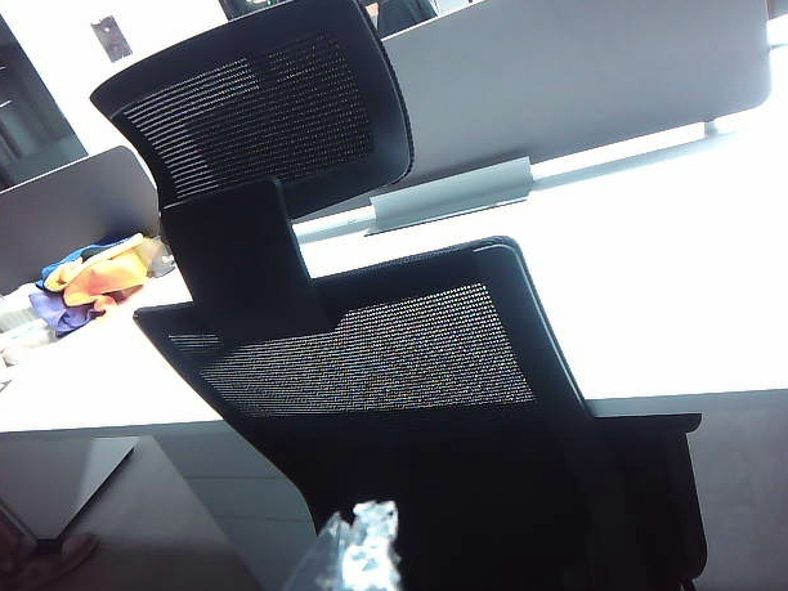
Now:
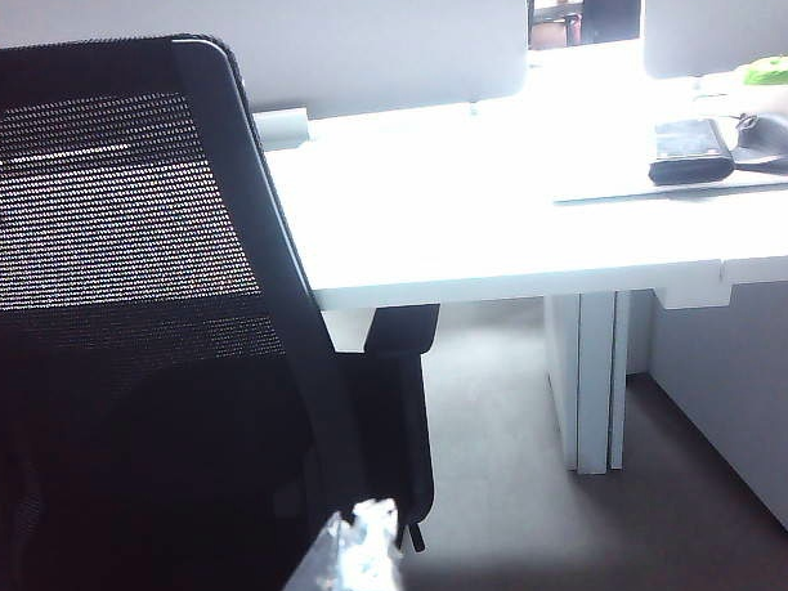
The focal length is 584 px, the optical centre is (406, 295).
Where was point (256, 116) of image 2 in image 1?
[482, 171]
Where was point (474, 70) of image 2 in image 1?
[708, 87]
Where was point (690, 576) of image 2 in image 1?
out of view
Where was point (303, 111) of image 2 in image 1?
[526, 159]
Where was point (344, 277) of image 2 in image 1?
[615, 385]
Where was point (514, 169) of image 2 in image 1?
[777, 220]
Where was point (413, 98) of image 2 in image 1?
[640, 126]
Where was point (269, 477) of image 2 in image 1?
[555, 553]
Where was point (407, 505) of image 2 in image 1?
[682, 564]
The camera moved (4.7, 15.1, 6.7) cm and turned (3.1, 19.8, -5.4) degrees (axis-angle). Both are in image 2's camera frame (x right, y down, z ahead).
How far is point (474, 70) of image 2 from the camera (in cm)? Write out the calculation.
Match in image 1: (708, 87)
Lens distortion: small
Corrected for the turn = (708, 87) rotated by (-3.1, -19.8, 5.4) degrees = (495, 159)
Shift in y = 159 − 70 = 89 px
Pixels from centre = 159 − 295 = -136 px
Depth = (focal length × move down − pixels from centre × move ahead) / shift = (584 × 15.1 − (-136) × 6.7) / 89 = (8818.4 − (-911.2)) / 89 = 9729.6 / 89 = 109.3 cm
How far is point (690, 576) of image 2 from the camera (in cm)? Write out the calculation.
Match in image 1: out of view, so can't triangulate
Depth by eye ≈ 104.5 cm
